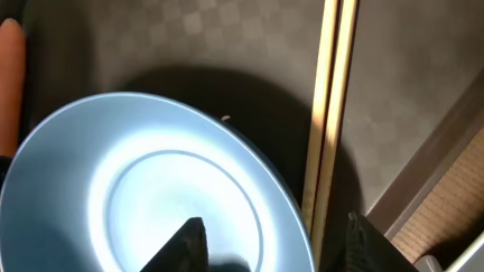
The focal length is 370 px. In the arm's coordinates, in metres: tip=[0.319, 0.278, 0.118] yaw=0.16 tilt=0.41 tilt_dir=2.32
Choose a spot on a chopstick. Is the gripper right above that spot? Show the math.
Chopstick: pixel (333, 125)
Going straight down, the gripper lands at: (331, 155)
Error right in the picture: about 0.001 m
Error up in the picture: about 0.018 m
Picture right, in the arm's axes = (cos(yaw), sin(yaw)) = (cos(0.16), sin(0.16)) = (0.987, 0.159)
Picture up, in the arm's axes = (-sin(yaw), cos(yaw)) = (-0.159, 0.987)
Move = error right * picture right + error up * picture up = 0.001 * (0.987, 0.159) + 0.018 * (-0.159, 0.987) = (-0.002, 0.018) m
New position = tip + move = (0.319, 0.278) + (-0.002, 0.018) = (0.317, 0.296) m
Length of the move = sqrt((-0.002)^2 + 0.018^2) = 0.018 m
Lined up (within 0.02 m)? 0.018 < 0.02, so yes
